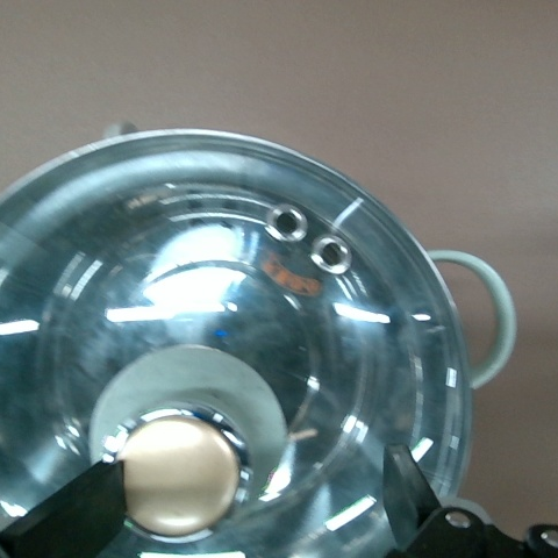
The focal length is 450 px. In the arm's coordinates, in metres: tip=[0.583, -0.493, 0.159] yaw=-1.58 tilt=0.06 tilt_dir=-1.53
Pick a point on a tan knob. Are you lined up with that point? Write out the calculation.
Tan knob: at (180, 474)
Where the gripper would land: (252, 454)
Offset right in the picture ≈ -0.022 m
Offset up in the picture ≈ 0.005 m (measured parallel to the ground, though from here the point appears below the landing spot)
Picture right, in the arm's axes = (cos(yaw), sin(yaw)) = (cos(-1.58), sin(-1.58)) = (-0.009, -1.000)
Picture up, in the arm's axes = (-sin(yaw), cos(yaw)) = (1.000, -0.009)
Move = offset right × picture right + offset up × picture up = -0.022 × (-0.009, -1.000) + 0.005 × (1.000, -0.009) = (0.005, 0.022) m
Goal = tip + move = (0.583, -0.493) + (0.005, 0.022) = (0.588, -0.471) m
Distance to move = √(0.005² + 0.022²) = 0.023 m
Lined up (within 0.02 m)? 0.023 ≥ 0.02, so no
